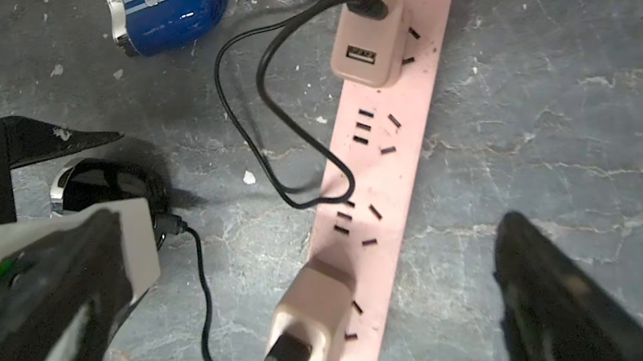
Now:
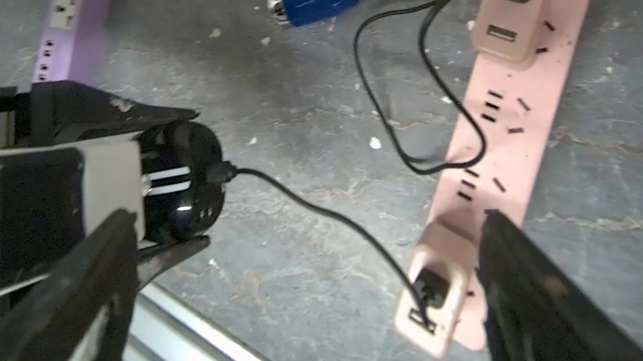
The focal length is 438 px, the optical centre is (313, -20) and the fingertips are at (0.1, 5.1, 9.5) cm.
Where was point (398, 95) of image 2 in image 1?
[270, 121]
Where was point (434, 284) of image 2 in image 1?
[288, 353]
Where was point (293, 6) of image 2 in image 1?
[141, 34]
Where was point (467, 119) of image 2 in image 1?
[333, 156]
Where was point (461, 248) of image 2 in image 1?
[331, 292]
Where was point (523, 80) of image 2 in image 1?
[392, 94]
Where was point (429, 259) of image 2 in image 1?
[288, 321]
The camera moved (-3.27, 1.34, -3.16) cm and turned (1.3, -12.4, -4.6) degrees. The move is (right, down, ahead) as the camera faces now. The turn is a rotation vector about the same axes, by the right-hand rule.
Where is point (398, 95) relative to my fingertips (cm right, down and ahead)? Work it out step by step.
In image 1: (270, 121)
Lens distortion: small
Corrected for the turn = (270, 121) rotated by (-1.3, 12.4, 4.6) degrees = (353, 132)
Parallax in x = 353 - 398 = -45 px
Pixels from centre = 353 - 313 = 40 px
Depth = (focal length * move right - pixels from centre * move ahead) / parallax = (438 * (-3.27) - 40 * (-3.16)) / (-45) = (-1432.26 - (-126.4)) / (-45) = -1305.86 / (-45) = 29.0 cm
Right of the camera ≈ 5.6 cm
Down from the camera ≈ 7.1 cm
Offset = (right, down, depth) - fingertips = (5.6, 7.1, 29.0) - (0.1, 5.1, 9.5) = (5.5, 2.0, 19.5) cm
If I closed now, would that point be between the fingertips? no
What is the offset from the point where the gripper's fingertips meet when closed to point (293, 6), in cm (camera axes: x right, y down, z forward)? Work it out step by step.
In image 1: (141, 34)
Lens distortion: small
Corrected for the turn = (141, 34) rotated by (-1.3, 12.4, 4.6) degrees = (239, 31)
Parallax in x = 239 - 293 = -54 px
Pixels from centre = 239 - 313 = -74 px
Depth = (focal length * move right - pixels from centre * move ahead) / parallax = (438 * (-3.27) - (-74) * (-3.16)) / (-54) = (-1432.26 - 233.84) / (-54) = -1666.1 / (-54) = 30.9 cm
Right of the camera = (x - centre x) * depth / focal length = (293 - 313) * 30.9 / 438 = -1.4 cm
Down from the camera = (y - centre y) * depth / focal length = (6 - (-20)) * 30.9 / 438 = 1.8 cm
Offset = (right, down, depth) - fingertips = (-1.4, 1.8, 30.9) - (0.1, 5.1, 9.5) = (-1.5, -3.3, 21.4) cm
If I closed now, would that point be between the fingertips? no
